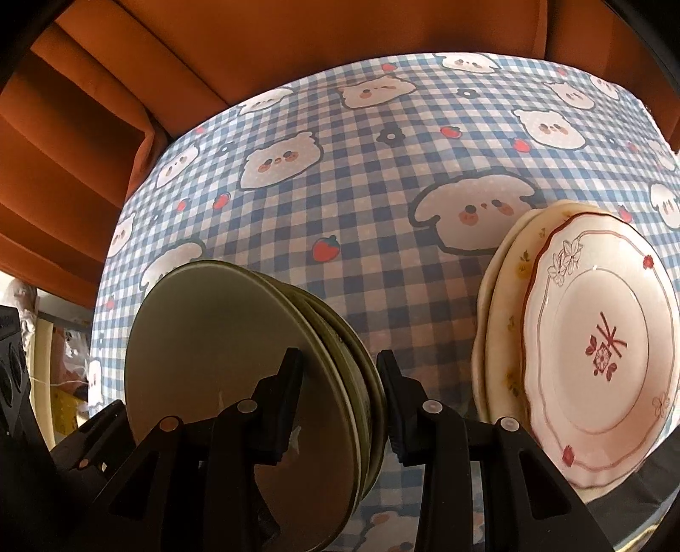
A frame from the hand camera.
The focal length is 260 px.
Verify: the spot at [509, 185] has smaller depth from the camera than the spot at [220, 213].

Yes.

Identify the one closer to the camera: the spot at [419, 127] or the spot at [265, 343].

The spot at [265, 343].

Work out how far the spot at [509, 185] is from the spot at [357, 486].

0.242 m.

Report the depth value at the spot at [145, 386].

0.108 m.

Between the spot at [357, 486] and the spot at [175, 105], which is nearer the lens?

The spot at [357, 486].

